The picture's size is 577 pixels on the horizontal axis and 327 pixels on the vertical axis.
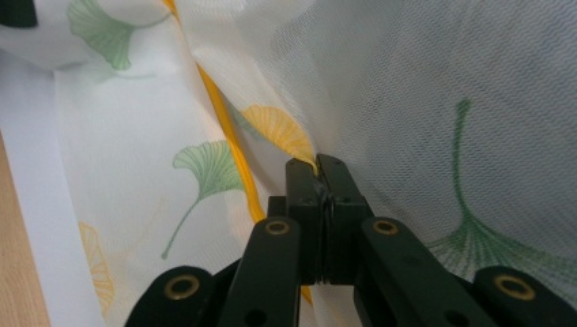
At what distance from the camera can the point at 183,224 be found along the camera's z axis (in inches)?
5.69

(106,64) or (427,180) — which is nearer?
(427,180)

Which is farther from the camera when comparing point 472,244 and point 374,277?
point 472,244

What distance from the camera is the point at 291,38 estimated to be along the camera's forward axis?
12.7cm

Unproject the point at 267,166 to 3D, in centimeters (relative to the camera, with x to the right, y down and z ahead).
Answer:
(-1.0, 0.2, 14.2)

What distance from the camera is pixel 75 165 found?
167 millimetres

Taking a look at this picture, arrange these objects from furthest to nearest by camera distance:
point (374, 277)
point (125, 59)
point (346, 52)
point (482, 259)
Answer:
point (125, 59) → point (346, 52) → point (482, 259) → point (374, 277)

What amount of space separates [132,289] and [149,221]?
32 mm

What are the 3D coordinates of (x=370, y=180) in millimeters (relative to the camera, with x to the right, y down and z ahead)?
(29, 6, 103)

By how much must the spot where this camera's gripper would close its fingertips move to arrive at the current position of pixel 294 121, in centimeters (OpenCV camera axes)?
(-0.6, -2.5, 1.8)

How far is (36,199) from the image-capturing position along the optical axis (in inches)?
6.38

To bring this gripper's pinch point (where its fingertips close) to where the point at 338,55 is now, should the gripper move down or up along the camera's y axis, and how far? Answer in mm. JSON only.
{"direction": "up", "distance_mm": 53}

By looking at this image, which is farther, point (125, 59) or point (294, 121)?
point (125, 59)

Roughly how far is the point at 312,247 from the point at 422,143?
2.07 inches

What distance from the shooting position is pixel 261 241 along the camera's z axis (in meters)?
0.065

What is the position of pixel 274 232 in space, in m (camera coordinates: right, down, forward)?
(-0.003, 0.016, 0.069)

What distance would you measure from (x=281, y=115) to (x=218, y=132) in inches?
1.73

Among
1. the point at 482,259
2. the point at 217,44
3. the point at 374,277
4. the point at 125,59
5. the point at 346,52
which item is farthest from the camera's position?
the point at 125,59

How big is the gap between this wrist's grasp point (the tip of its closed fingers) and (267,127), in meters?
0.039

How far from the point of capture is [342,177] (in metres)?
0.091

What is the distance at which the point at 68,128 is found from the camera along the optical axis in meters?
0.179

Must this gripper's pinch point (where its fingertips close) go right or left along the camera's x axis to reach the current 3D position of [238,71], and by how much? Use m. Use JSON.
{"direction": "left", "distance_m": 0.034}

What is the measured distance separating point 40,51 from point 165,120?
3.92 inches

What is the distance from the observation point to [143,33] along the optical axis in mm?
193

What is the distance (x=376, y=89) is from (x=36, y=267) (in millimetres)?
185

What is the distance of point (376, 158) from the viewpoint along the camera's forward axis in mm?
98

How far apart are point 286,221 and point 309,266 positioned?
0.61 inches
